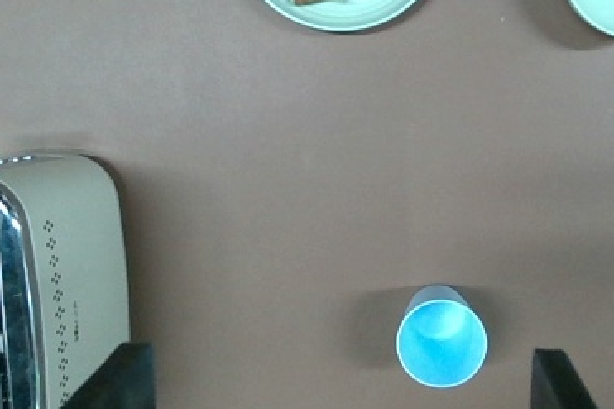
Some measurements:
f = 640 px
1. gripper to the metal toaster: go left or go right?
Left.
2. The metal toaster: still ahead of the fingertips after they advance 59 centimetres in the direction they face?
no
